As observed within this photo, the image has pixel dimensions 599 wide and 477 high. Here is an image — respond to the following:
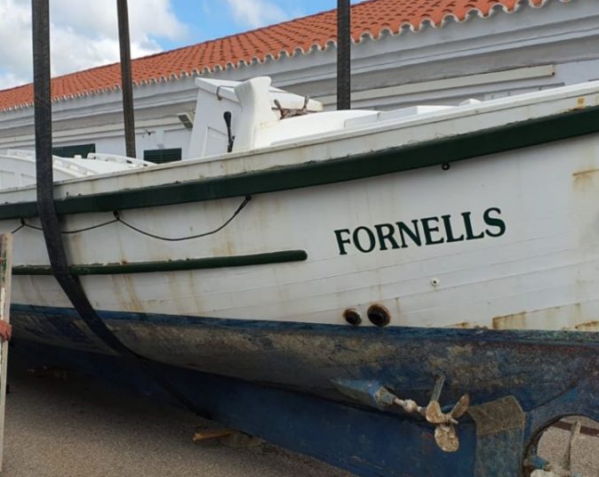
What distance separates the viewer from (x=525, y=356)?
2848 mm

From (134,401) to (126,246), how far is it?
1.89 meters

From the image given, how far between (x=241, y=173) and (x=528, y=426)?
5.10 feet

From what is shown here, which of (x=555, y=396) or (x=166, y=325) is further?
(x=166, y=325)

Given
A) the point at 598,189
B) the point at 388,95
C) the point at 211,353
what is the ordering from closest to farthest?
the point at 598,189 → the point at 211,353 → the point at 388,95

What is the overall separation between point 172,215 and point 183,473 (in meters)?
1.37

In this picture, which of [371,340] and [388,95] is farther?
[388,95]

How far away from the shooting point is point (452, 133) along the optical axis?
9.21ft

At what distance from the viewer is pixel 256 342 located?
351 centimetres

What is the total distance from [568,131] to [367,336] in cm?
114

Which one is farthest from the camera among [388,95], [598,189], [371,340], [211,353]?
[388,95]

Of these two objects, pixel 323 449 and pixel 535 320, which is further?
pixel 323 449

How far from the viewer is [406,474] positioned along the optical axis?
10.7ft

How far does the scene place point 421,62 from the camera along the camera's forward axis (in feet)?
22.9

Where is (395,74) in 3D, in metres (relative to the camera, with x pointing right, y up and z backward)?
(0.90, 1.55, -7.23)

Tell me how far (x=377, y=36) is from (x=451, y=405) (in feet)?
15.6

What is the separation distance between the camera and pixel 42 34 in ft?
12.6

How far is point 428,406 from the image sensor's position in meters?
2.99

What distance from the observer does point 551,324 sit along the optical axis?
2.79 m

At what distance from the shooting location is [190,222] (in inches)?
137

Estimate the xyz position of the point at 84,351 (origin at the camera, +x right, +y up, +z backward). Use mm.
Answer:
(-1436, -758, -4911)

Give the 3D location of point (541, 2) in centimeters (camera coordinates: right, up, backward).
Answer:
(192, 187, -616)

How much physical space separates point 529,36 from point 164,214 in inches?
159
